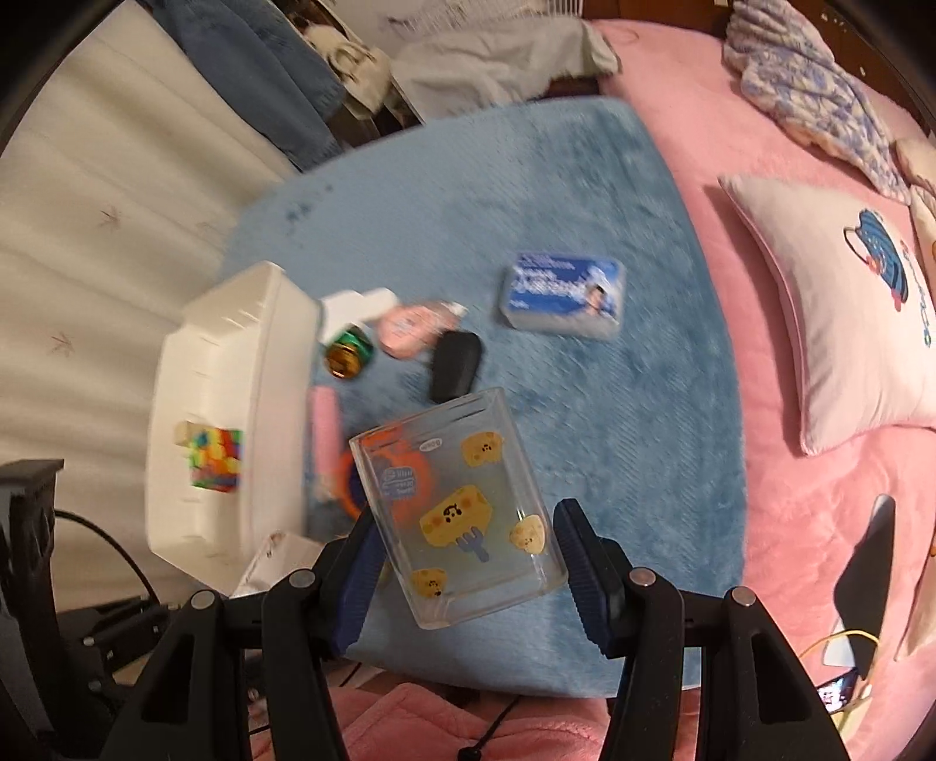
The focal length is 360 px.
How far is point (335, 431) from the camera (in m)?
0.307
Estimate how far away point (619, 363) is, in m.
0.260
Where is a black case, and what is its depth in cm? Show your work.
Pixel: (457, 363)
Edge pixels: (429, 363), (478, 373)
Span in pixels = sqrt((478 - 429)^2 + (373 - 363)^2) = 50 px
Physical span: about 3.9 cm
Depth = focal length * physical span / span in pixels = 360 * 3.9 / 50 = 28.1 cm
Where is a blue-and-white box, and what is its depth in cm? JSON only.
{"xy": [565, 296], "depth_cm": 24.9}
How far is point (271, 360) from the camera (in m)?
0.283
